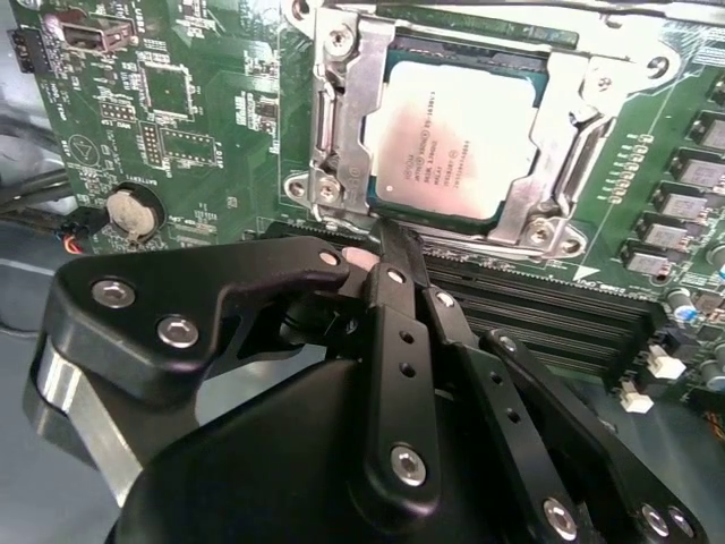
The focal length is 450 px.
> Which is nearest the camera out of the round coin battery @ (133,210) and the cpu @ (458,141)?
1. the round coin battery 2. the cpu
2. the cpu
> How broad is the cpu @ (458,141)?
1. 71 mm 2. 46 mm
2. 46 mm
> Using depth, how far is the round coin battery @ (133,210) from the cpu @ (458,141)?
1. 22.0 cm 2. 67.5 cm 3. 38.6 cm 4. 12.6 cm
4. 12.6 cm
